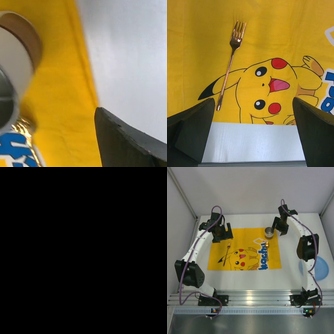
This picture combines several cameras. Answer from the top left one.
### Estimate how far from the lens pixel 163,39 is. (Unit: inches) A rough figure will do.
Approximately 7 in.

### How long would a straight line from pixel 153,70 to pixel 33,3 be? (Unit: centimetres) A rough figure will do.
That's roughly 12 cm.

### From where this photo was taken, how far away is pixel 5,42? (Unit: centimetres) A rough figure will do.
The camera is 14 cm from pixel 5,42.

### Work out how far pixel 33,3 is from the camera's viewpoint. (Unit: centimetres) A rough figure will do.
Close to 18 cm.

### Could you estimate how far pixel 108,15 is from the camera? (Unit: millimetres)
I'd estimate 179 mm.

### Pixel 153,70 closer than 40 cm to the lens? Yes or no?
Yes

